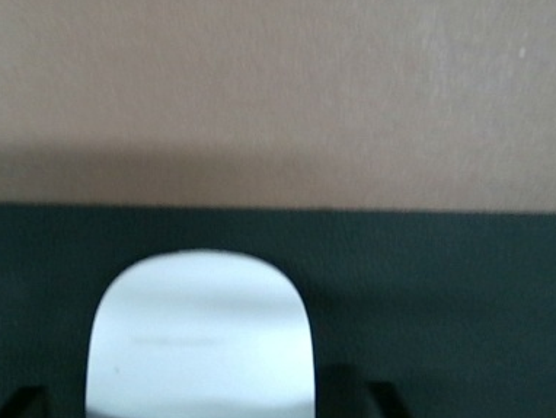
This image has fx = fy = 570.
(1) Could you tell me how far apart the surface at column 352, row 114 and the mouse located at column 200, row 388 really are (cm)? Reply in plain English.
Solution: 8.2 cm or so.
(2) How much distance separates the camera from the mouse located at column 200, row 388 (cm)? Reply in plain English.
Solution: Around 14.6 cm.
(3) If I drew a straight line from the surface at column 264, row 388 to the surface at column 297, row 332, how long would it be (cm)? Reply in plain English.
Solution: roughly 1.6 cm
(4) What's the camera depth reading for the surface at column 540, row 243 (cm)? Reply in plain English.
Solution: 16.0 cm or so.
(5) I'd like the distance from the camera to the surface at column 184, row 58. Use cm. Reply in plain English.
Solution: I'd estimate 14.7 cm.
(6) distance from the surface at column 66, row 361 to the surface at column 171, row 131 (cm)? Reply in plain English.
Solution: My estimate is 7.2 cm.
